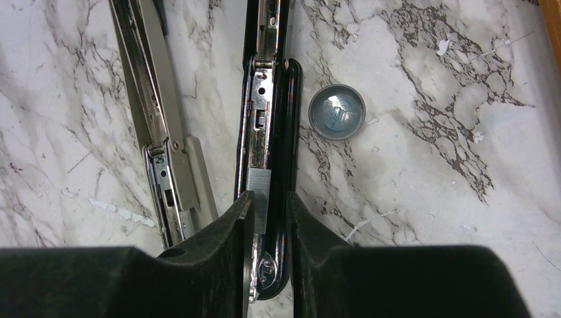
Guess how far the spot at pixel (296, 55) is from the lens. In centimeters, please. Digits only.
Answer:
18.3
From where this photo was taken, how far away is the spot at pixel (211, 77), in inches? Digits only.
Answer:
7.7
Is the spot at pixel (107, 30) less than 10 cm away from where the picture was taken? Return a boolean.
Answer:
False
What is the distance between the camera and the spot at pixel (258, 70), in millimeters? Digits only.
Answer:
161
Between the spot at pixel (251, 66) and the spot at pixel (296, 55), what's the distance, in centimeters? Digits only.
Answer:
3.7
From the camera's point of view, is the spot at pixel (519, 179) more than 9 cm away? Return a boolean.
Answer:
True
